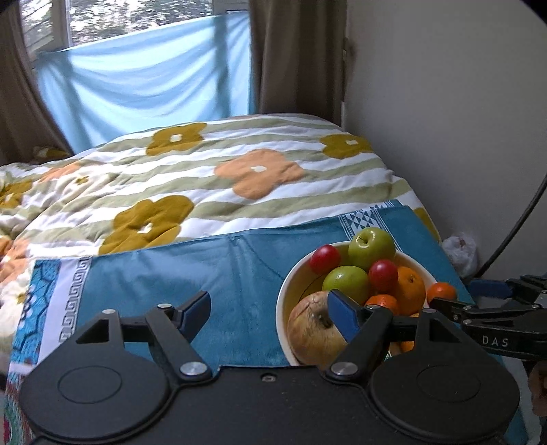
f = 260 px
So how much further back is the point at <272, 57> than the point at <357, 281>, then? 0.830 m.
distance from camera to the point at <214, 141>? 0.962 m.
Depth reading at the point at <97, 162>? 0.900 m.
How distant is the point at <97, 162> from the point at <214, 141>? 0.540 m.
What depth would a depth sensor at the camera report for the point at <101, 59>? 0.915 m.
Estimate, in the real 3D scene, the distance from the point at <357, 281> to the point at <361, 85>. 1.222 m.
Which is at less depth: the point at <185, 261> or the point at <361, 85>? The point at <185, 261>.
